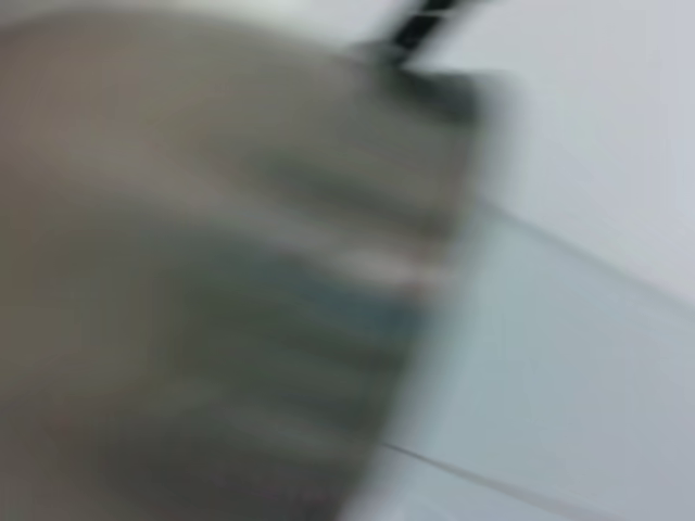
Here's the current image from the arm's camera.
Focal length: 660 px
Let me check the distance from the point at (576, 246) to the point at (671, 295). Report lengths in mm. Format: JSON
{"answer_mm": 124}
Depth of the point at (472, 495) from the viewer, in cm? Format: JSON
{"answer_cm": 59}
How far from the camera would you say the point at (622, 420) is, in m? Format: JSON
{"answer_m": 0.66}
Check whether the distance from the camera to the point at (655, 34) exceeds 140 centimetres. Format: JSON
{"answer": false}
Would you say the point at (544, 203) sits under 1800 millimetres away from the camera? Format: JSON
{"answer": true}
